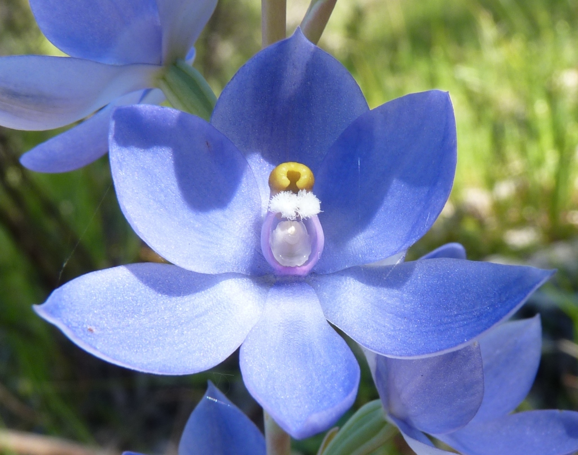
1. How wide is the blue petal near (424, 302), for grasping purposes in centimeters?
0.6
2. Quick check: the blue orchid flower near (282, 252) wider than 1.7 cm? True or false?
true
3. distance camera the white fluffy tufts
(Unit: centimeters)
6.2
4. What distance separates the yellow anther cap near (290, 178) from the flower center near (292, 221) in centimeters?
0.4
